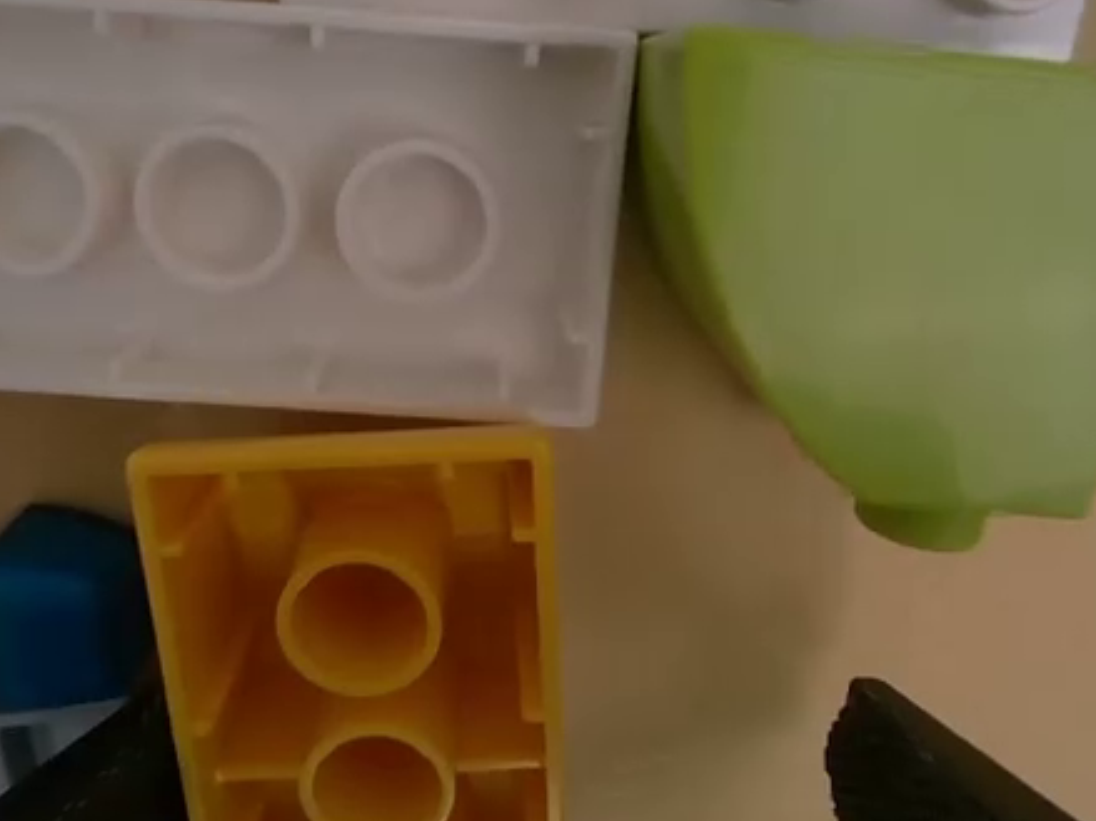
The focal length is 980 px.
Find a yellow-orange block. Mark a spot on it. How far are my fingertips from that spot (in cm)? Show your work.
Where the fingertips would meet: at (515, 734), depth: about 9.5 cm
Yellow-orange block: at (353, 585), depth: about 8.3 cm
Ahead = object depth - fingertip depth = 8.3 - 9.5 = -1.2 cm
Right of the fingertips: about -1.4 cm
Down from the fingertips: about -1.7 cm
Straight-line distance = sqrt(ahead^2 + right^2 + down^2) = sqrt((-1.2)^2 + (-1.4)^2 + (-1.7)^2) = 2.5 cm
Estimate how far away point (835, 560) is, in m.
0.104
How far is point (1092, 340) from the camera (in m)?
0.062
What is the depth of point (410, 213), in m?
0.081
